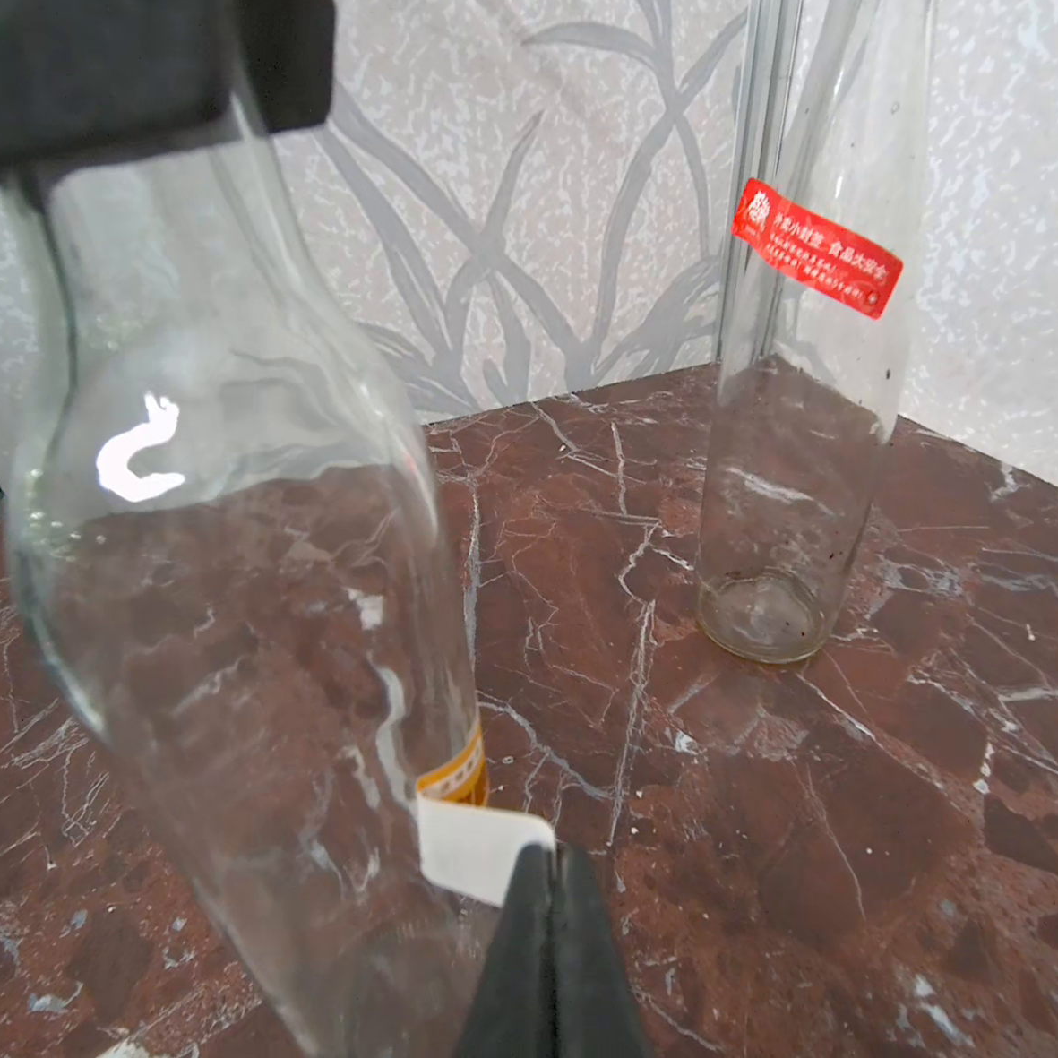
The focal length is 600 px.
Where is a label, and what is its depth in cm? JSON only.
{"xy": [815, 253], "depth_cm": 21.6}
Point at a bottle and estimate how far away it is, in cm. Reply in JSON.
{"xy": [815, 313], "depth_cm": 22.4}
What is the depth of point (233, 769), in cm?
8.4
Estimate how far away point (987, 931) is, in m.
0.208
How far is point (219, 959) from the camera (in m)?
0.208
